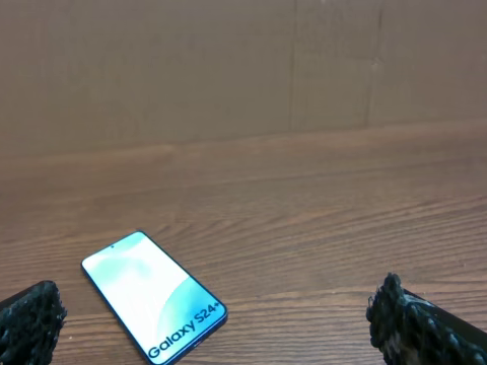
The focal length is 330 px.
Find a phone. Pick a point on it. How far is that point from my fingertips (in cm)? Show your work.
Where the fingertips would meet: at (220, 299), depth ≈ 9.5 cm
Phone: at (168, 310), depth ≈ 28.5 cm
Forward = object depth − fingertip depth = 28.5 − 9.5 = 19.0 cm
Right of the fingertips ≈ -4.6 cm
Down from the fingertips ≈ 7.7 cm
Total distance = √(forward² + right² + down²) = √(19.0² + (-4.6)² + 7.7²) = 21.0 cm
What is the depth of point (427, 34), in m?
0.552
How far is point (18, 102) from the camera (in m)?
0.560
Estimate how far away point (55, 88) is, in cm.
55.3
